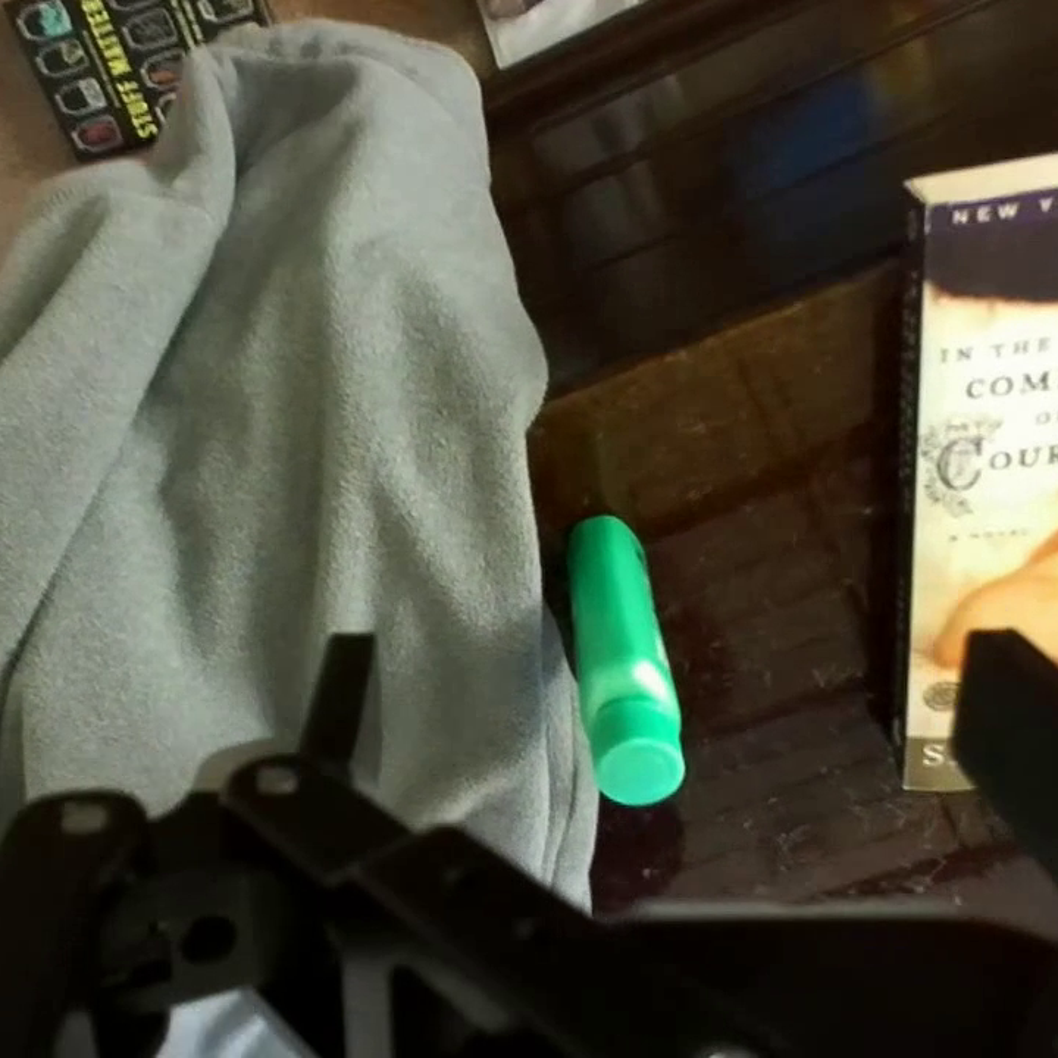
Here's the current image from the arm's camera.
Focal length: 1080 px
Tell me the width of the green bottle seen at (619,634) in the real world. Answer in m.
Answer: I'd estimate 0.025 meters.
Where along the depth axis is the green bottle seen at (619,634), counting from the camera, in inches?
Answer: The green bottle seen at (619,634) sits about 11.3 inches away.
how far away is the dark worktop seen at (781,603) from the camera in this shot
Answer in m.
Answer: The camera is 0.355 meters from the dark worktop seen at (781,603).
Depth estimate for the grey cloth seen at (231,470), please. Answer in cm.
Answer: Close to 31.9 centimeters.
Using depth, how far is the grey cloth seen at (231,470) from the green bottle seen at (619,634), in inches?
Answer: About 4.9 inches.
